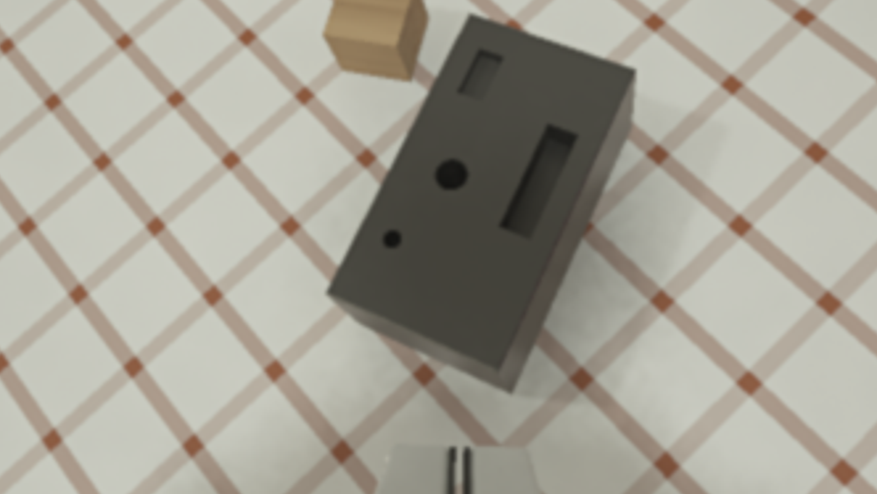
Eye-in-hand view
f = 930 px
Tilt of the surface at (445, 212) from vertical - 90°
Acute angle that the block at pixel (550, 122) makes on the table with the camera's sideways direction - 64°
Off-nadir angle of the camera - 19°
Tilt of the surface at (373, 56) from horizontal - 89°
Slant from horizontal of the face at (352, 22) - 0°
